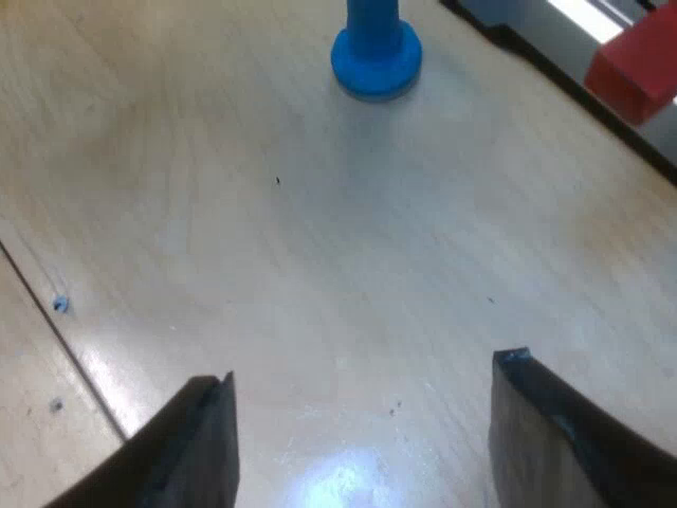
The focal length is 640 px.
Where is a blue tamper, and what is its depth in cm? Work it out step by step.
Location: (376, 49)
Edge pixels: (331, 50), (421, 50)
Apparent span = 421 − 331 = 90 px
Real span ≈ 5.0 cm
Distance from the camera = focal length × real span ÷ apparent span = 640 × 5.0 ÷ 90 = 35.6 cm
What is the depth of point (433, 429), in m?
0.299
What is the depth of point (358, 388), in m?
0.308
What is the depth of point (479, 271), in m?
0.324
